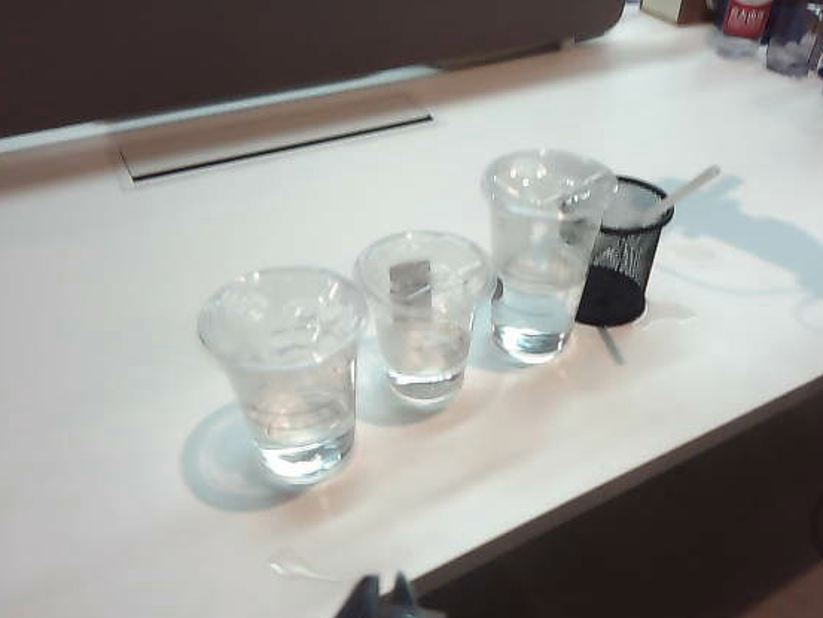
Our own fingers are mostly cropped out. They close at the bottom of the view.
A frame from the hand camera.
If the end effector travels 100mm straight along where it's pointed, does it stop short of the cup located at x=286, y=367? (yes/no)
yes

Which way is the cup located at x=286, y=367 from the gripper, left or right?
left

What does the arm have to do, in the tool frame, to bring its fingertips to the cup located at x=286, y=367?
left 81mm, down 113mm, forward 243mm

